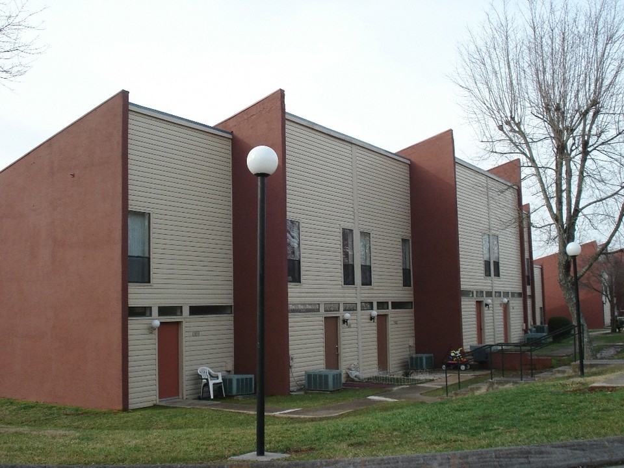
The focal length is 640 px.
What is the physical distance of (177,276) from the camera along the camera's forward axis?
56.9ft

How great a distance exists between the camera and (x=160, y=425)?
12977 mm

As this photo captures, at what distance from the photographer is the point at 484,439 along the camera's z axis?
7.93 m

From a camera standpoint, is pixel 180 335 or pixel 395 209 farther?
pixel 395 209

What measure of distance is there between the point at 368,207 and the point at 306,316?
532cm

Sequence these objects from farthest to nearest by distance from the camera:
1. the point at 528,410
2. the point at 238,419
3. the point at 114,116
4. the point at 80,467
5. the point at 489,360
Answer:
the point at 489,360, the point at 114,116, the point at 238,419, the point at 528,410, the point at 80,467

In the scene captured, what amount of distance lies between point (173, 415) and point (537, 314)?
30067 millimetres

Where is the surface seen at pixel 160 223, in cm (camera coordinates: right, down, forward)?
(-401, -27, 1703)

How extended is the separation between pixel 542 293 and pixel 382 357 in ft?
64.7

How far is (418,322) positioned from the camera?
80.4 ft

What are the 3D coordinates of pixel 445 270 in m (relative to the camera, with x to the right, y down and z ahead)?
(5.01, 1.35, 24.16)

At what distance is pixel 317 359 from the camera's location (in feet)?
64.3

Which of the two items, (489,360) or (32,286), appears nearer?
(32,286)

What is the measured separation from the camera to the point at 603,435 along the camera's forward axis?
7.64 m

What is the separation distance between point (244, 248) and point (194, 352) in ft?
10.8

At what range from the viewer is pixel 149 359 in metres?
16.2

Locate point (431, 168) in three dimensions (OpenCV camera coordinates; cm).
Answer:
(457, -250, 2467)

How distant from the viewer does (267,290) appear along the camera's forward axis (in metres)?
18.5

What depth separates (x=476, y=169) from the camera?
91.2 ft

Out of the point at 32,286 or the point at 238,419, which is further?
the point at 32,286

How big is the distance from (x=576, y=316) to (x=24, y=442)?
48.0ft

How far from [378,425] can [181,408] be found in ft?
24.3

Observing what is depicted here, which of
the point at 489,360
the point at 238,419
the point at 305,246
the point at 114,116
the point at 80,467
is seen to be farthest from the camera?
the point at 489,360
